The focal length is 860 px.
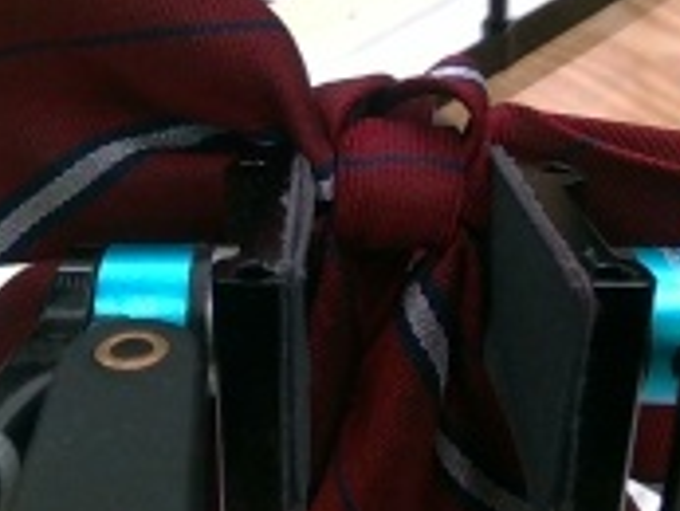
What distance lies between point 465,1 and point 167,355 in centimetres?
37.5

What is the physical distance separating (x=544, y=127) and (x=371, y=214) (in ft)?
0.070

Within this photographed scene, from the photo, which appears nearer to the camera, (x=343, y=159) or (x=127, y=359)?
(x=127, y=359)

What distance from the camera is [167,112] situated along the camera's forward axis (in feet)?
0.294

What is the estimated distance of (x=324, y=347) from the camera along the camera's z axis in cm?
8.9

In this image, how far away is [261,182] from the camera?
85 millimetres

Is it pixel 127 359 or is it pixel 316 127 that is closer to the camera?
pixel 127 359

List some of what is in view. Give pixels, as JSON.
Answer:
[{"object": "dark red striped bow tie", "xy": [112, 76]}]

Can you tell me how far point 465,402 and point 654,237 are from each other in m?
0.026

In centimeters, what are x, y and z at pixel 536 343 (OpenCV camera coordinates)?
(1.7, 0.8, 7.7)

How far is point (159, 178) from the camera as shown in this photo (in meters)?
0.092

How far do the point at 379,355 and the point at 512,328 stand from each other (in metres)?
0.015

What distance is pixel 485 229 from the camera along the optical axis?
90 mm

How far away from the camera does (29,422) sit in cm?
6.9

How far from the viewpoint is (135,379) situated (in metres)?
0.064

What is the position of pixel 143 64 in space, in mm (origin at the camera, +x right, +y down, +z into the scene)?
(-20, -20, 87)

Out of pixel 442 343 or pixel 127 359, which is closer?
pixel 127 359

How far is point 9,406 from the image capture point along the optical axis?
0.226 feet
